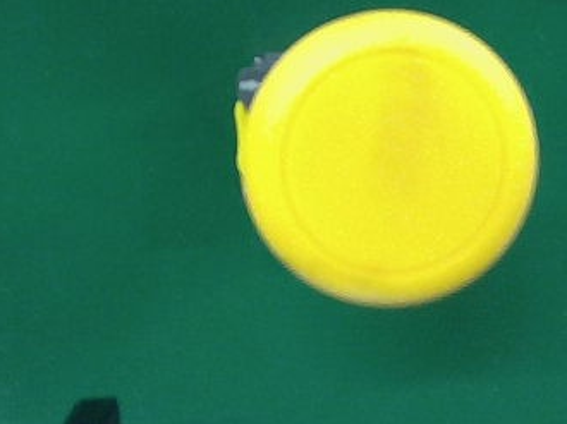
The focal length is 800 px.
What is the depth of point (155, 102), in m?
0.169
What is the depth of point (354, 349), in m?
0.178
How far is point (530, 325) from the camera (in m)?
0.180
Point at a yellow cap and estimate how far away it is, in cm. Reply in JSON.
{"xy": [385, 157], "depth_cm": 13.5}
